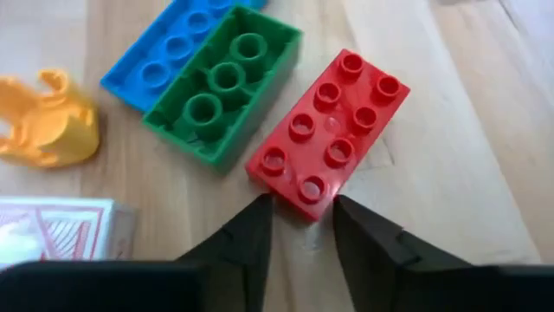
### Distance, please: fingertips to the long blue block at (137, 79). No need to be exact. Reply in plain English.
9 centimetres away.

### Which way to the pink-white card from the tool tip, left or right? Reply in plain English.
I'd say left.

### the depth at the red studded plastic block at (306, 159)? No need to be exact. Reply in plain English.
10 centimetres from the camera.

